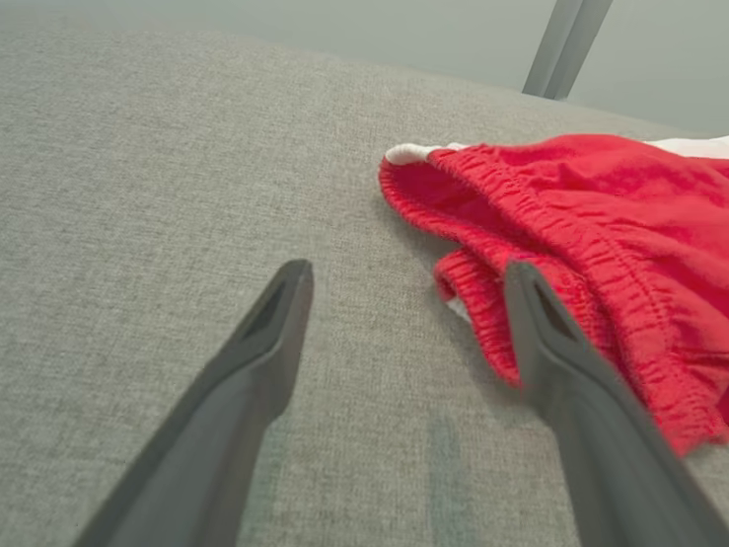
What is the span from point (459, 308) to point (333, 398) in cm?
5.3

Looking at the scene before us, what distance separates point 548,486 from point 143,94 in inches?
9.03

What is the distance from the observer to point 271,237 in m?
0.17

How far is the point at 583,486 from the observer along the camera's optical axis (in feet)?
0.23

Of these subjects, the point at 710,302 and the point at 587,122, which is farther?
the point at 587,122

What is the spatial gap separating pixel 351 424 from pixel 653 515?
83mm

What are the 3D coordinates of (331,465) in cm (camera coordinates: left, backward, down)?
(0.8, -12.5, 4.8)

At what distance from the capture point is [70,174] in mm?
182

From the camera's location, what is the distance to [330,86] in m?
0.27

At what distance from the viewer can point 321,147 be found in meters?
0.22

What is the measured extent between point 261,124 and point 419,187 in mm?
85

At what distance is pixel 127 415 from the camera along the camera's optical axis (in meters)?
0.13

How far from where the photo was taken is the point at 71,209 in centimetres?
17.0

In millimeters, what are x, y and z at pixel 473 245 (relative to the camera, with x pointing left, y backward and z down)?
(-36, -162, -9)

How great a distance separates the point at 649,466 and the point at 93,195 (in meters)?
0.18

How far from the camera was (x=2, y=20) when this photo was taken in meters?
0.26

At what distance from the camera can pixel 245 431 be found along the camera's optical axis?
0.08 metres

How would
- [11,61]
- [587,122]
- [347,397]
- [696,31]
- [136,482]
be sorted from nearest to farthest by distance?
[136,482], [347,397], [11,61], [587,122], [696,31]

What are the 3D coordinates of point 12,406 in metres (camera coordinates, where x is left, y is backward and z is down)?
(0.086, -0.124, 0.033)

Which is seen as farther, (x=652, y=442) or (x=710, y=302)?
(x=710, y=302)

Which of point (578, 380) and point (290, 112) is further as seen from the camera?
point (290, 112)

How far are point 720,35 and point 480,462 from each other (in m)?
0.70

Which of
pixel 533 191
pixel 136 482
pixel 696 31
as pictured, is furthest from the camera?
pixel 696 31
